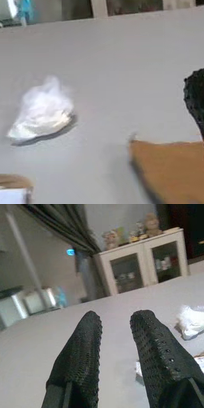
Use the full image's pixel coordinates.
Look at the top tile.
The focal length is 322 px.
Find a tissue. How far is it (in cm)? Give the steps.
Pixel: (42, 111)
Opposite edges: (6, 135), (67, 94)
Span in pixels = sqrt((67 - 6)**2 + (135 - 94)**2) = 73 px
Physical span ~ 6.9 cm
Depth = focal length * physical span / span in pixels = 322 * 6.9 / 73 = 30.4 cm
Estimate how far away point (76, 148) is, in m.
0.274
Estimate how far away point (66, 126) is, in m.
0.308
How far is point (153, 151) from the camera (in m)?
0.237
